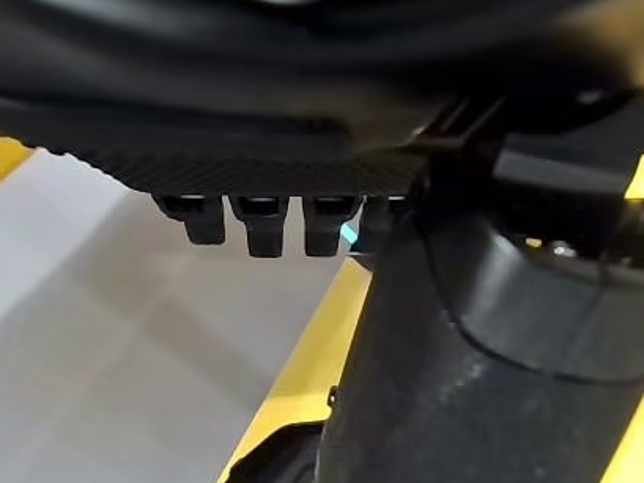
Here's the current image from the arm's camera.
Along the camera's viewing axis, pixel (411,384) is 7.6 centimetres out.
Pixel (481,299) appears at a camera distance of 6.8 centimetres.
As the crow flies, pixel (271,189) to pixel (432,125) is 3.4 centimetres.
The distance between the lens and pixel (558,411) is 7.1 centimetres.
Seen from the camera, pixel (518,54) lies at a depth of 5.6 centimetres.
